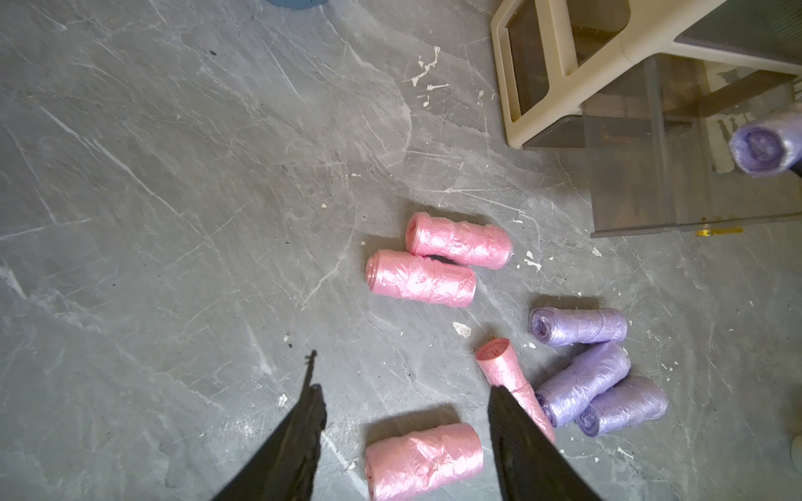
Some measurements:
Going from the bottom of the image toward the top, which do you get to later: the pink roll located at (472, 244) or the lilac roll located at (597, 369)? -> the pink roll
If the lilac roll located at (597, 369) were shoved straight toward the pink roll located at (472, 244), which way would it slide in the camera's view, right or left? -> left
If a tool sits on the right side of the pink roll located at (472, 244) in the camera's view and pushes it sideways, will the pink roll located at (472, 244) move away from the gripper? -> no
